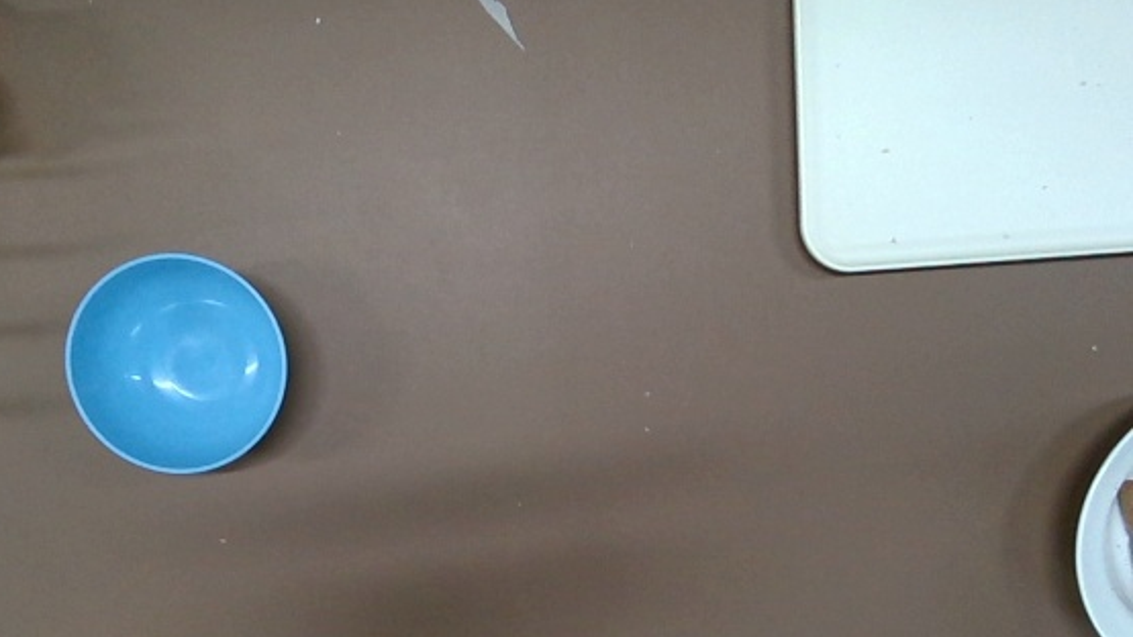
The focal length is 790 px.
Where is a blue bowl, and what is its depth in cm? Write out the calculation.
Location: (178, 366)
Endpoints: (66, 363), (286, 363)
Size in the image = 286 − 66 = 220 px
Actual size ≈ 13.1 cm
Distance = focal length × actual size / size in the image = 790 × 13.1 / 220 = 47.0 cm
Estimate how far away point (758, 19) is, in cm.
51.6
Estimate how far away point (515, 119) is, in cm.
51.9
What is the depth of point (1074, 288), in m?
0.541
